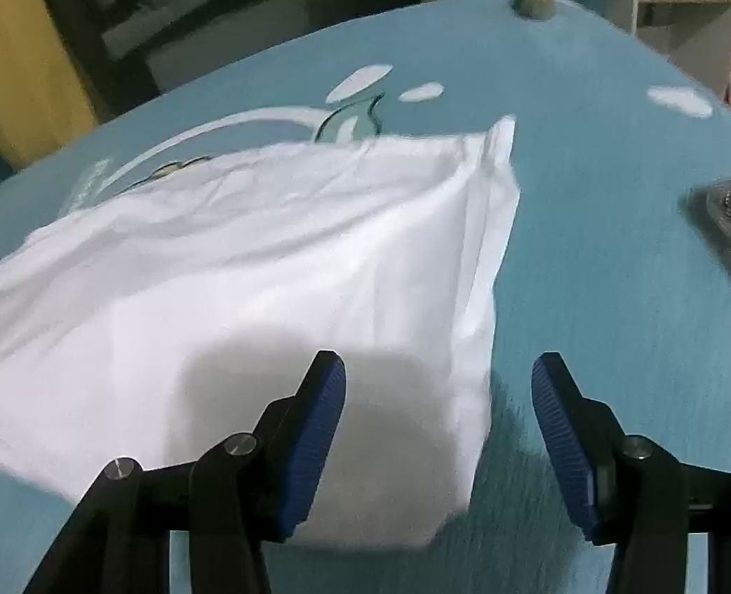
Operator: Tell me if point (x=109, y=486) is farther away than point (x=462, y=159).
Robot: No.
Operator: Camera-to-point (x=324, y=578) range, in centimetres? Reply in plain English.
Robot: Point (x=324, y=578) sits about 12.1 cm away.
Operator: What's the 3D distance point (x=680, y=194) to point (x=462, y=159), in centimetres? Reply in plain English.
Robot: The distance is about 11.7 cm.
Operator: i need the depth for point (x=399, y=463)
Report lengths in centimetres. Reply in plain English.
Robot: I'd say 13.6 cm.
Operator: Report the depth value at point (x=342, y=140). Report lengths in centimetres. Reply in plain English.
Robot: 26.9 cm, roughly.
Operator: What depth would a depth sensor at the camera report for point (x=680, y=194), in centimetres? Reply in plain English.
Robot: Estimated at 17.1 cm.
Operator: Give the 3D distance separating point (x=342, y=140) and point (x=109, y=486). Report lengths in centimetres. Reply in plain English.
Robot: Around 24.5 cm, point to point.
